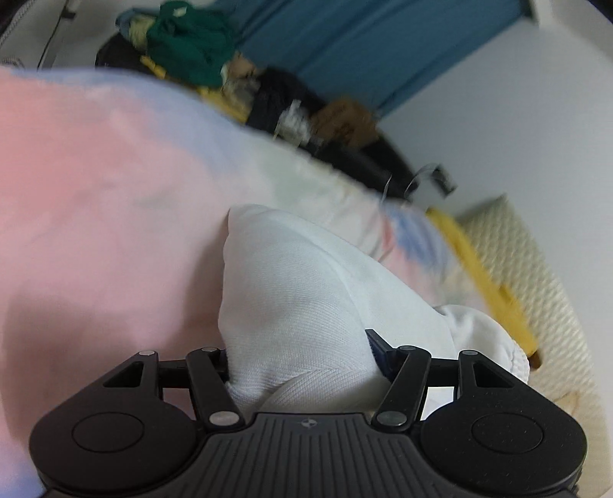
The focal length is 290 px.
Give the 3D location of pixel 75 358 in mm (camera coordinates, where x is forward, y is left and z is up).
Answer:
(122, 141, -56)

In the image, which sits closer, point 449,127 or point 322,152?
point 322,152

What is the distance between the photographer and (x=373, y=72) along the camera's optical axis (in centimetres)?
140.9

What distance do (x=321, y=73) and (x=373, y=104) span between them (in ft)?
1.506

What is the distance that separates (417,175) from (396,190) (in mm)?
320

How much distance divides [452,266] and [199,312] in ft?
2.809

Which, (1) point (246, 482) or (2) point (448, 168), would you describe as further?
(2) point (448, 168)

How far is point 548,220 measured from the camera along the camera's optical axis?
3.393 feet

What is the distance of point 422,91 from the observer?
1570 millimetres

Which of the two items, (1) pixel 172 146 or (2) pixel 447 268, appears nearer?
(1) pixel 172 146

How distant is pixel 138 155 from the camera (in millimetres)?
216

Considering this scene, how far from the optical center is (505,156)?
1.206 m

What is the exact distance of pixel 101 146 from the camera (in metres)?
0.188

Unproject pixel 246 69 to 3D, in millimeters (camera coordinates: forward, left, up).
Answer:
(1049, 289, 891)

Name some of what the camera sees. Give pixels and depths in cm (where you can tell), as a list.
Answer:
- white sock (291, 290)
- yellow strip (487, 279): 98.9 cm

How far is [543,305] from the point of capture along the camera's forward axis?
3.158 ft

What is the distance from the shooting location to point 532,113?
107.9 centimetres

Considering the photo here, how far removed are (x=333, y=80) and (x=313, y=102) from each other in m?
0.189
